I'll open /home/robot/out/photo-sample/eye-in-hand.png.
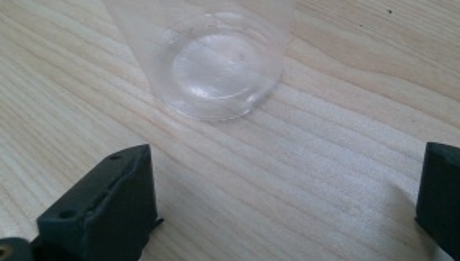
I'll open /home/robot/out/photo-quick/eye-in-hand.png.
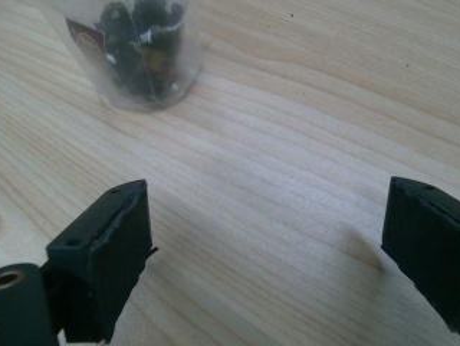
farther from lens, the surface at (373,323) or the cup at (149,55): The cup at (149,55)
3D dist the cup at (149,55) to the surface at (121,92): 2.3 cm
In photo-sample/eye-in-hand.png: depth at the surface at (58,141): 11.9 cm
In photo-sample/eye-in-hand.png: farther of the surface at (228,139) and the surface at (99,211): The surface at (228,139)
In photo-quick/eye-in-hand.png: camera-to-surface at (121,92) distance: 13.1 cm
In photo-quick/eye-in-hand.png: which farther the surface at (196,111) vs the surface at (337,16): The surface at (337,16)
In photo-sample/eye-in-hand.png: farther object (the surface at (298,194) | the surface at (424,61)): The surface at (424,61)
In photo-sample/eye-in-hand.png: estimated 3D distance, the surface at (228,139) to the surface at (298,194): 3.0 cm
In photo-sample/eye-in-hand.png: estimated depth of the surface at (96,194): 6.6 cm
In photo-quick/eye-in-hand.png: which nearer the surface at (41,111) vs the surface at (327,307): The surface at (327,307)
